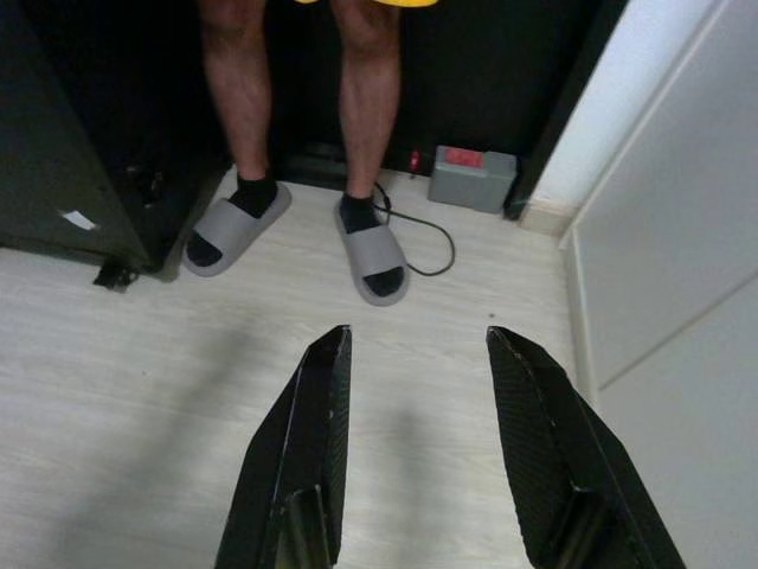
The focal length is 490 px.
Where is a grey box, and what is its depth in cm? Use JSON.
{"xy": [471, 179], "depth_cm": 103.3}
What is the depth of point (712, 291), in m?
0.568
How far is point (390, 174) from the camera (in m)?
1.164
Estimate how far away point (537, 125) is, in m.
0.944
